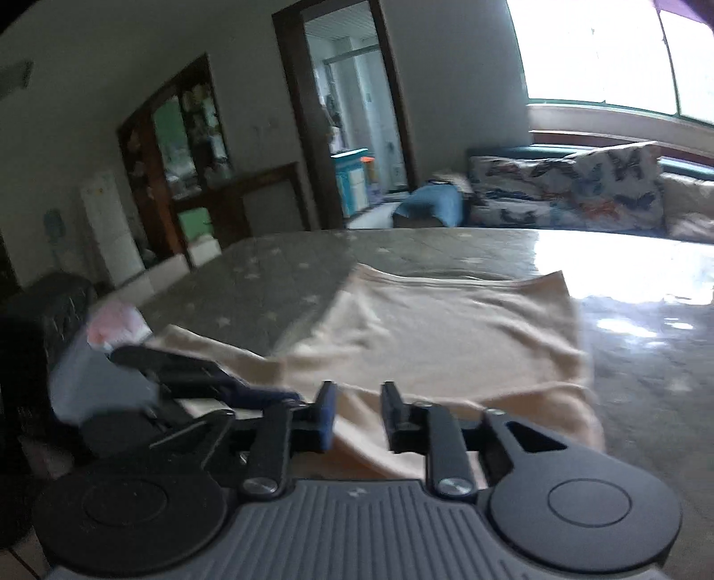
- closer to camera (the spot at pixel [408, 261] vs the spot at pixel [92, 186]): The spot at pixel [408, 261]
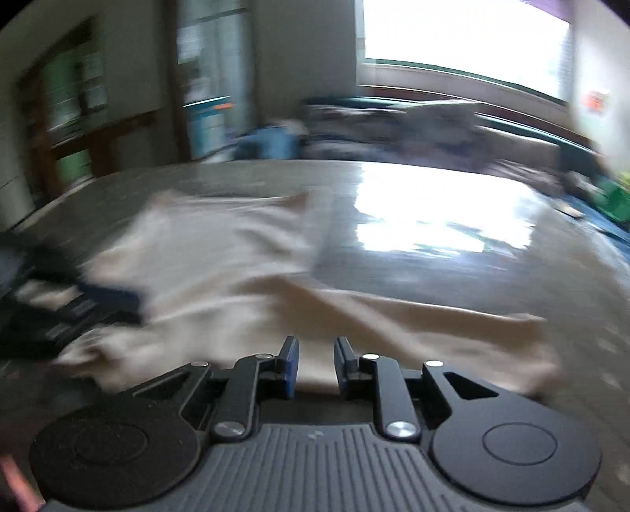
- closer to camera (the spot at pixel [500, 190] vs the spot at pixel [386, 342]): The spot at pixel [386, 342]
